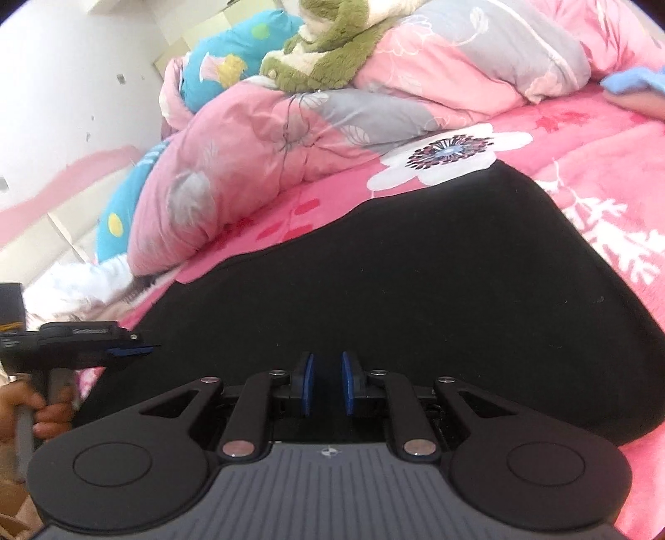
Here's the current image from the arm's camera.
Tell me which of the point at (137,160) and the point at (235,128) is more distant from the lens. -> The point at (137,160)
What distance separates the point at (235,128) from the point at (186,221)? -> Approx. 6.8 in
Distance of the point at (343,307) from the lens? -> Approx. 8.0 in
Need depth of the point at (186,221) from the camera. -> Approx. 18.8 in
